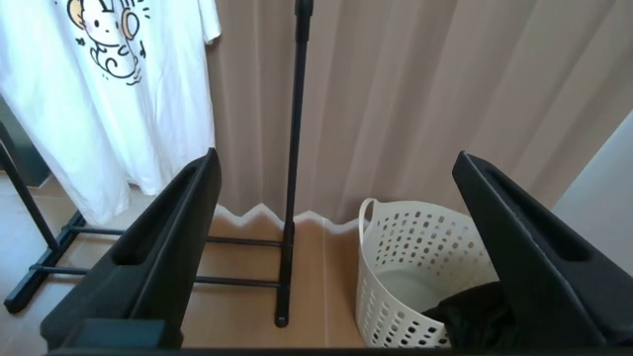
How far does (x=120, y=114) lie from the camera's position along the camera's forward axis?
72.3cm

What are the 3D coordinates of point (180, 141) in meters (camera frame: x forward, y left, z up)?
(0.922, 0.388, 0.107)

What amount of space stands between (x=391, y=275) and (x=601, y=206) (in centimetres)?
72.7

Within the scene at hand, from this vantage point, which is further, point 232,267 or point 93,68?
point 232,267

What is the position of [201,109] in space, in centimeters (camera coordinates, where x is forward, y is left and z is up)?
(89.2, 31.7, 19.5)

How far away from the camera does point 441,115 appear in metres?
1.007

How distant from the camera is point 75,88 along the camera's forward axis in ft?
2.019

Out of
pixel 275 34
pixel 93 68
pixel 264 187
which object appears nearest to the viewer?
pixel 93 68

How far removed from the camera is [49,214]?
1.184m

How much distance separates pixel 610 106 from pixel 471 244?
617 mm

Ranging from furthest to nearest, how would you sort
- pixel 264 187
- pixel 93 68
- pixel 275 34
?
pixel 264 187 > pixel 275 34 > pixel 93 68

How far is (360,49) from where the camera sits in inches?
35.53

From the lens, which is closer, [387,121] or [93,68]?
[93,68]

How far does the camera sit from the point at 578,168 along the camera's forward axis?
1.120 metres

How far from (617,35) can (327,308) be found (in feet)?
3.743

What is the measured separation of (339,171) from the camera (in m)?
1.151

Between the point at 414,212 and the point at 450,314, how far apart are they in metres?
0.390

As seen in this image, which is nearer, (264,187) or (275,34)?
(275,34)

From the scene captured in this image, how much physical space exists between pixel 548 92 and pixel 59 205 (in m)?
1.764

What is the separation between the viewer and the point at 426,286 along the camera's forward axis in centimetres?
109.5

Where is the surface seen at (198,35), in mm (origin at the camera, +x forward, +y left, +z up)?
(781, 287, 355)

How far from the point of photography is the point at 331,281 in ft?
3.619

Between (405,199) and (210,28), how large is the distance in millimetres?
868
